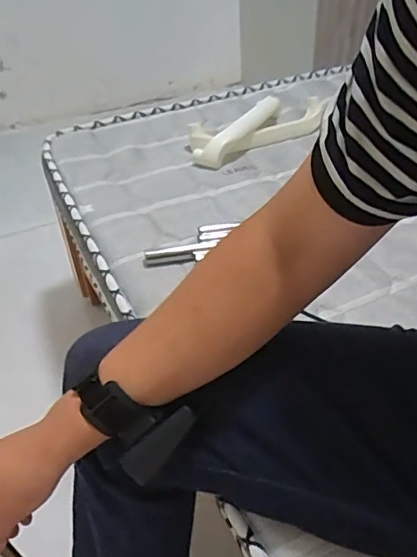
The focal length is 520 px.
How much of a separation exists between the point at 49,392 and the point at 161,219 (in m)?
0.535

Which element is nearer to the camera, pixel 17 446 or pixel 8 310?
pixel 17 446

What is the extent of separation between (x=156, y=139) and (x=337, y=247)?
776 millimetres

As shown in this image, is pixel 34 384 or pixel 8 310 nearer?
pixel 34 384

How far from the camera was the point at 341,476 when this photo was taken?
1.324 feet

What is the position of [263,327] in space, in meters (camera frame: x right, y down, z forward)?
(0.043, 0.039, 0.404)

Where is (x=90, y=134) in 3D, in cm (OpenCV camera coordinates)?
(-23.5, -28.4, 108.5)

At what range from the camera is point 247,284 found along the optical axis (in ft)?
1.284

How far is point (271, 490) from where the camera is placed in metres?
0.414

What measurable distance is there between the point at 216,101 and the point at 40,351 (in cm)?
69.8

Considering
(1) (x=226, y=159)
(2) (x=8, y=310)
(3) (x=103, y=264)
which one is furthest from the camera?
(2) (x=8, y=310)

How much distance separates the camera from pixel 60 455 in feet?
1.274

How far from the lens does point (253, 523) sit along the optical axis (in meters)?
0.451

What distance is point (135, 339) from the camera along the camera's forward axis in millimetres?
408

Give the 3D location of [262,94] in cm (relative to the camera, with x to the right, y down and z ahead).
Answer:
(12.7, -42.2, 124.5)

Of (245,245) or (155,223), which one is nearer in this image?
(245,245)

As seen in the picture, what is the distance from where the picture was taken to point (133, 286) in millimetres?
710

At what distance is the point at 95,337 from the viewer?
1.636ft

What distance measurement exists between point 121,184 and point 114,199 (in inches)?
2.03

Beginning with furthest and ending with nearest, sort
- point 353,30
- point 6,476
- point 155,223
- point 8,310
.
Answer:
point 353,30
point 8,310
point 155,223
point 6,476

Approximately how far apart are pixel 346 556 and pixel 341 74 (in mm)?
1190

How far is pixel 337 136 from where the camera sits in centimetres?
33.2

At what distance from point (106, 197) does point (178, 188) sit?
12.2 centimetres
